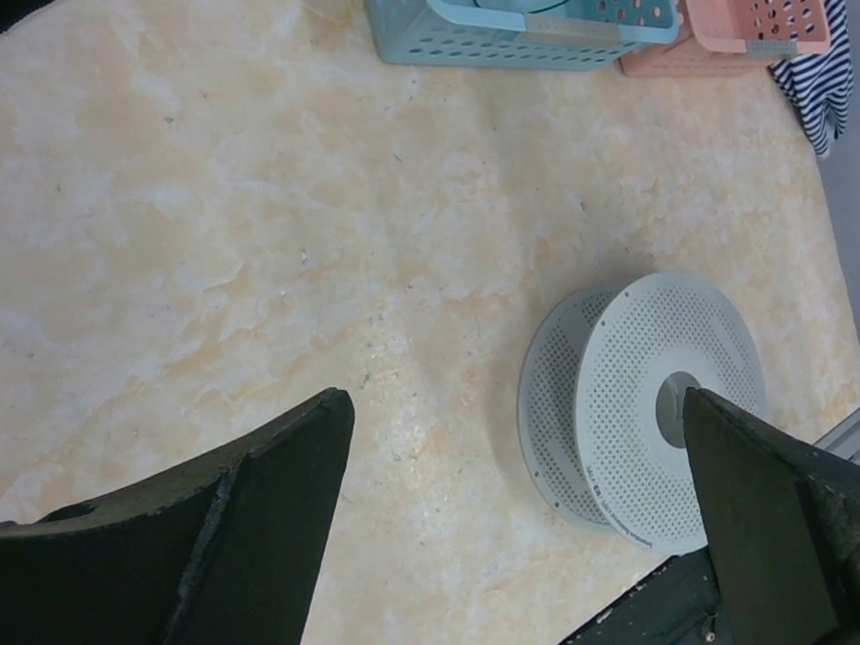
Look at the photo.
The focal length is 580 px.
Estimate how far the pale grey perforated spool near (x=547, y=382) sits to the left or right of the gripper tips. right by 0.9 inches
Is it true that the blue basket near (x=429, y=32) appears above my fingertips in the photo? yes
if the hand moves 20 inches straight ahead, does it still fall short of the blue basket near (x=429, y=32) no
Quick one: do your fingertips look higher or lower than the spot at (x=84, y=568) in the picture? higher
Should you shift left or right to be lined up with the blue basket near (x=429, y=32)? left
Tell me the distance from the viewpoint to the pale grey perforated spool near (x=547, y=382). roughly 17.0 inches
